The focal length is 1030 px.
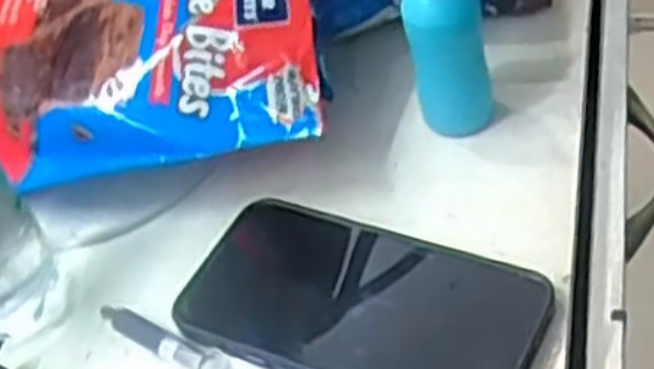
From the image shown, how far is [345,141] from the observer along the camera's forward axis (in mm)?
511

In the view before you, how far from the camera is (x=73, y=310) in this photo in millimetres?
481

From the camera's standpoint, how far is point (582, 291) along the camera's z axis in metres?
0.426

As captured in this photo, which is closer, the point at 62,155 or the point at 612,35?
the point at 62,155

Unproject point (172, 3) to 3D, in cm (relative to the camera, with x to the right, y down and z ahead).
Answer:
(-7.4, -8.8, 51.4)

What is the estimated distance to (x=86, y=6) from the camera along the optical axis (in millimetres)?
539

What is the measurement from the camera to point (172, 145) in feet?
1.620

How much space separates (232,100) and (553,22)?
0.182m

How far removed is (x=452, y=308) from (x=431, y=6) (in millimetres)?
132

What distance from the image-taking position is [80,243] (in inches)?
19.91

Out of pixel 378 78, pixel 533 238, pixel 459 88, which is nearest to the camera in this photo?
pixel 533 238

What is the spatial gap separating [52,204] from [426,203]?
183 mm

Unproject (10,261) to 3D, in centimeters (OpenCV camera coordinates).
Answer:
(-13.1, 3.2, 45.1)

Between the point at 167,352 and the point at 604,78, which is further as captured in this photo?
the point at 604,78

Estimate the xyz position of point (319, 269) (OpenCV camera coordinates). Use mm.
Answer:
(-3, 36, 441)

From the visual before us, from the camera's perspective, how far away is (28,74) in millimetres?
524

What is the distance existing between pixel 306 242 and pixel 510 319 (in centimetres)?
10.0

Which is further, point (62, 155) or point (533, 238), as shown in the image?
point (62, 155)

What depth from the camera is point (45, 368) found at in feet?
1.497

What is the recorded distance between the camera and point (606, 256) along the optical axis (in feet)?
1.462

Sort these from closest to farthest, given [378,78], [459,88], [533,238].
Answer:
[533,238] → [459,88] → [378,78]

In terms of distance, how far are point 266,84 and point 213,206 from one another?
6.4 centimetres

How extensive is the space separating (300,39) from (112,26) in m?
0.098
